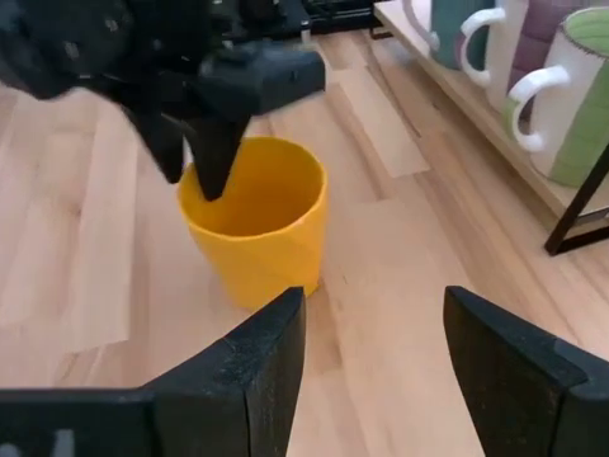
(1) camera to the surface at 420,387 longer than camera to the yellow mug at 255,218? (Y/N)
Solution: N
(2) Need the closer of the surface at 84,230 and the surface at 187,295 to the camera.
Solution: The surface at 187,295
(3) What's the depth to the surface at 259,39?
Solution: 56.5 centimeters
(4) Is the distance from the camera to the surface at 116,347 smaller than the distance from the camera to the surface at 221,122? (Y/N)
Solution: N
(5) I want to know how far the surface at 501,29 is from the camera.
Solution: 31.1 centimeters
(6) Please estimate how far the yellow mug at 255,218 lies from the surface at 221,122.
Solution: 8.9 centimeters
